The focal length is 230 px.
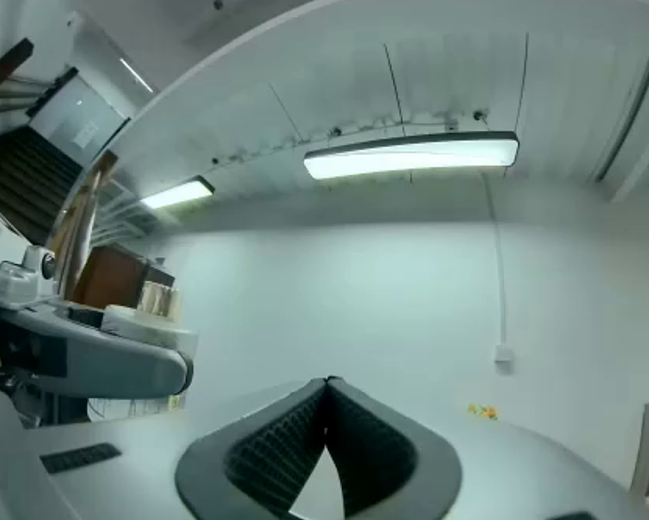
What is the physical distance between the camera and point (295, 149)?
160.6 cm

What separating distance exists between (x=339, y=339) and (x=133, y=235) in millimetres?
3592

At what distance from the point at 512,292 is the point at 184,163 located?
2693 mm

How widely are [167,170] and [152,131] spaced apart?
75.0 cm

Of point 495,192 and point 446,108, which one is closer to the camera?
point 446,108

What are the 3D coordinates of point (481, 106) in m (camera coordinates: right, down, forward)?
(0.858, -0.839, 1.008)

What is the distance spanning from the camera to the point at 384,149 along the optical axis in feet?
3.520

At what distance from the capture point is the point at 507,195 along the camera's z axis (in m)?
1.325

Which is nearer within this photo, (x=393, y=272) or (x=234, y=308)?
(x=393, y=272)

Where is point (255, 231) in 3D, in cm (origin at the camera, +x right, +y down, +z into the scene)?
(-62.6, -25.1, 207.3)

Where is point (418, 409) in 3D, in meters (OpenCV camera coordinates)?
(0.490, 0.790, 1.072)

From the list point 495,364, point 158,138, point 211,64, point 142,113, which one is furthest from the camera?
point 158,138

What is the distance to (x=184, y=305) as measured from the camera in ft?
6.733

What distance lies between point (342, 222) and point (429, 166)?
79.2 cm

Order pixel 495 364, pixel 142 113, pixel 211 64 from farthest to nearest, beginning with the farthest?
pixel 142 113, pixel 495 364, pixel 211 64

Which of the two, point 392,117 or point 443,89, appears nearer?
point 443,89

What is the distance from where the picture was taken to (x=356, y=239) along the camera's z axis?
5.380ft

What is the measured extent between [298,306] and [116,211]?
2944 mm

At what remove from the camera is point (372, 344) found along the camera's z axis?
1314 millimetres

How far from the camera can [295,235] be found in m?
1.871

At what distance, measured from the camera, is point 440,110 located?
110.6 centimetres

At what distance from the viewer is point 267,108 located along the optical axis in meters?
1.308

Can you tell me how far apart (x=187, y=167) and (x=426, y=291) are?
224.6 centimetres
